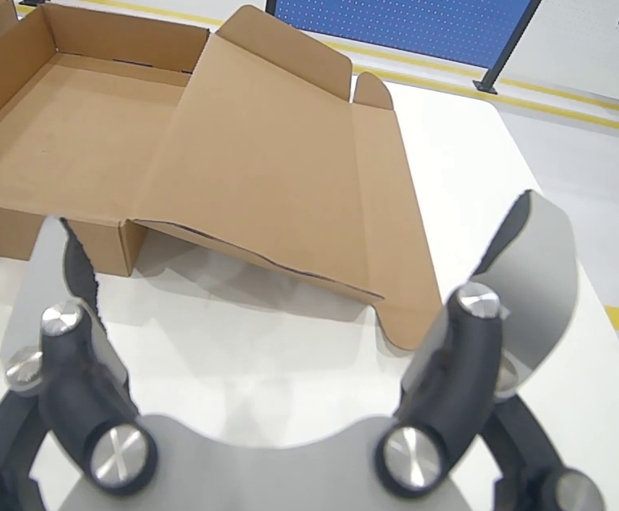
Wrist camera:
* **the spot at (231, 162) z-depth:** 32.5 centimeters
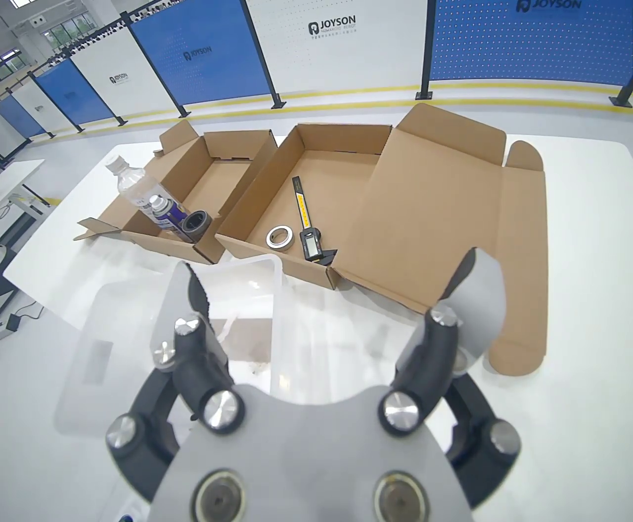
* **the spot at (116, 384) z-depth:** 36.2 centimeters
